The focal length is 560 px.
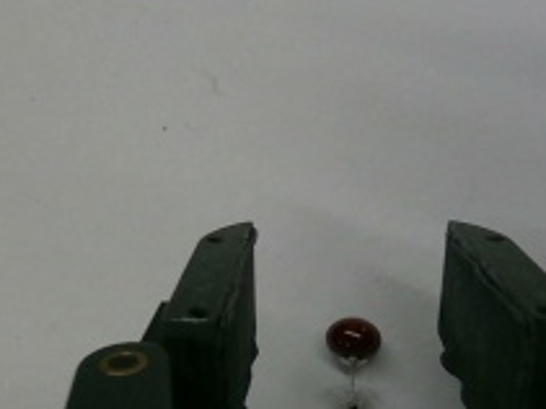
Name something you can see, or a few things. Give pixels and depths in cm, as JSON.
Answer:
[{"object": "small dark red bead", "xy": [353, 337], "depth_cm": 11.7}]

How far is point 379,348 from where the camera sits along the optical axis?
4.76 inches

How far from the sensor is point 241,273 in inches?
3.27

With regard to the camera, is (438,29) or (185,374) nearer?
(185,374)

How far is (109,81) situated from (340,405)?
11.6 centimetres

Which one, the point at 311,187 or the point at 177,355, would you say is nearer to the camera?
the point at 177,355

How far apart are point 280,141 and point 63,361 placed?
0.252 ft

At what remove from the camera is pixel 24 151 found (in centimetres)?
16.7

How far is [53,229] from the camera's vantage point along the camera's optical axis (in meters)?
0.152

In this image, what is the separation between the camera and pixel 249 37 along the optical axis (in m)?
0.171

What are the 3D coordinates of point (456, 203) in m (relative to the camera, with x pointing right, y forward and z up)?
(0.044, 0.133, 0.000)

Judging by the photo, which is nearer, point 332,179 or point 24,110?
point 332,179

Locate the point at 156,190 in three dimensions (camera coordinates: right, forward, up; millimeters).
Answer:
(-31, 152, 4)

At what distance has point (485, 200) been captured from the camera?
0.432 feet

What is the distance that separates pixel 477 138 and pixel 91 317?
10.5 cm

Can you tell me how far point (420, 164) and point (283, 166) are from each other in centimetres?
3.5

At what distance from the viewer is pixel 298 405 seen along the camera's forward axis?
0.387 ft

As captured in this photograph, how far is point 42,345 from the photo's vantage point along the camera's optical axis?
0.137 m
